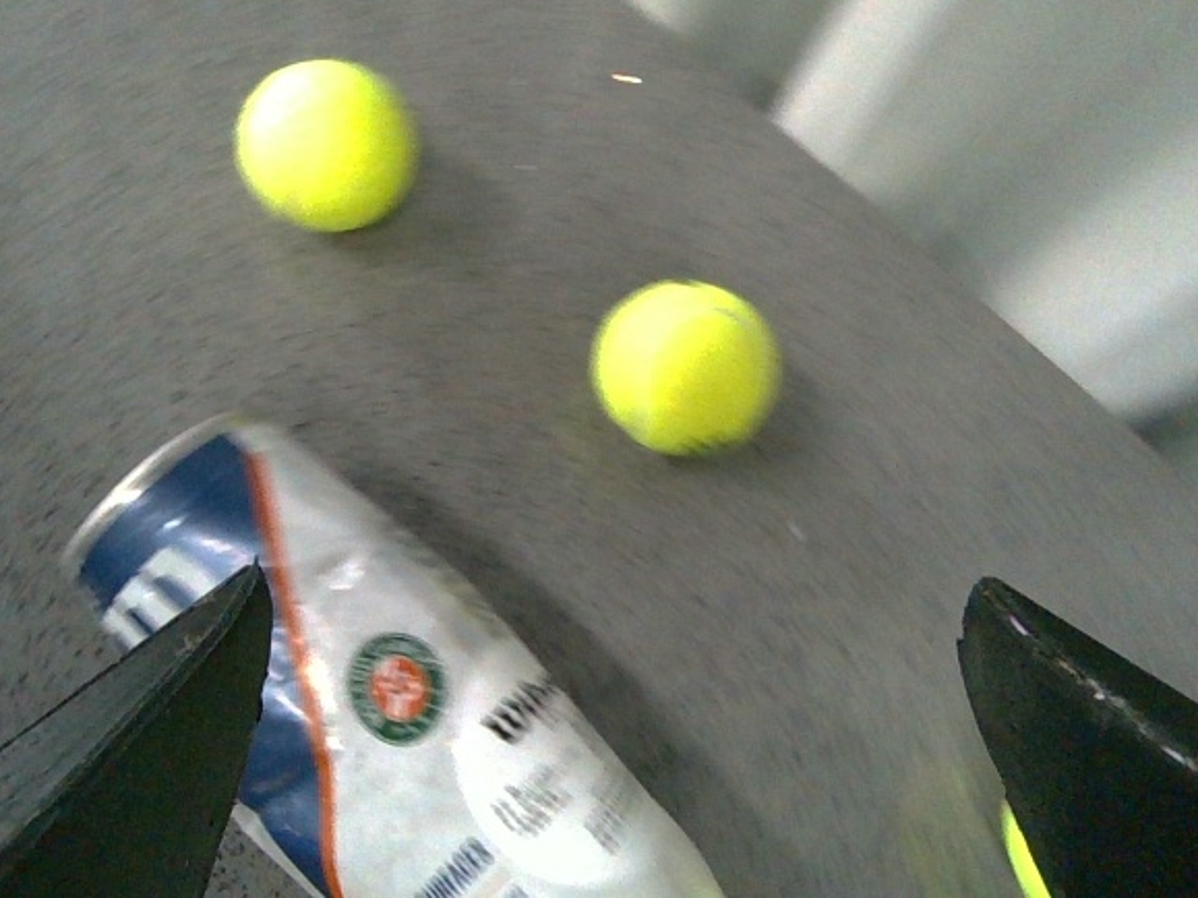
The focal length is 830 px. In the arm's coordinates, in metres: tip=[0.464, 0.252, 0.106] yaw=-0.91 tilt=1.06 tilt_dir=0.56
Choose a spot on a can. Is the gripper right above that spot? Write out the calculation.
Can: pixel (394, 714)
Where the gripper would land: (473, 749)
Gap right in the picture ≈ -0.019 m
Gap up in the picture ≈ 0.008 m
Picture right, in the arm's axes = (cos(yaw), sin(yaw)) = (cos(-0.91), sin(-0.91)) = (0.614, -0.790)
Picture up, in the arm's axes = (-sin(yaw), cos(yaw)) = (0.790, 0.614)
Move = gap right · picture right + gap up · picture up = -0.019 · (0.614, -0.790) + 0.008 · (0.790, 0.614) = (-0.005, 0.020) m
Goal = tip + move = (0.464, 0.252) + (-0.005, 0.020) = (0.459, 0.272) m
Distance to move = √((-0.005)² + 0.020²) = 0.021 m
Lined up (within 0.02 m)? 0.021 ≥ 0.02, so no
